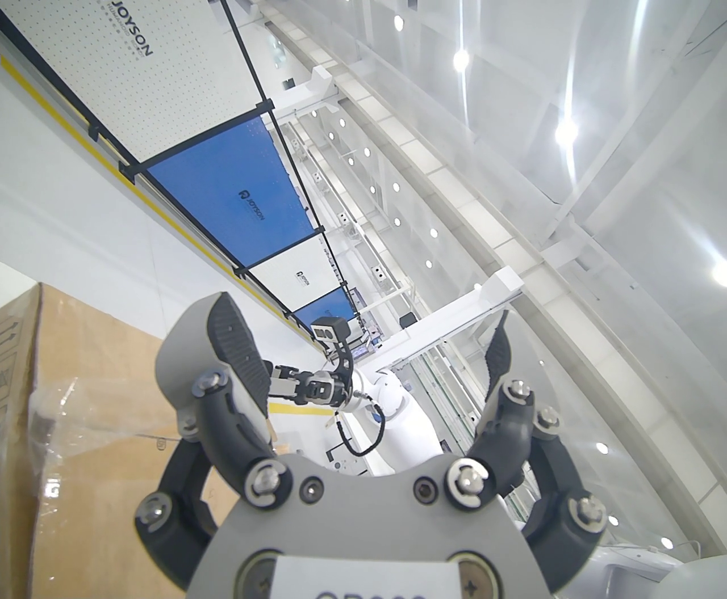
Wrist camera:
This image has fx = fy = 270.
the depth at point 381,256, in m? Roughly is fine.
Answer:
9.98 metres
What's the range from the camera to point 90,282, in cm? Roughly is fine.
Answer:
112 centimetres
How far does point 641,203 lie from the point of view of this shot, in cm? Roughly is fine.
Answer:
559 centimetres
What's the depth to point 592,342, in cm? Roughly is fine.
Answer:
678 centimetres
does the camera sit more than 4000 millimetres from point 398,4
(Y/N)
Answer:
Y
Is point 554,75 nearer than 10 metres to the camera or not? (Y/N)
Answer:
Y
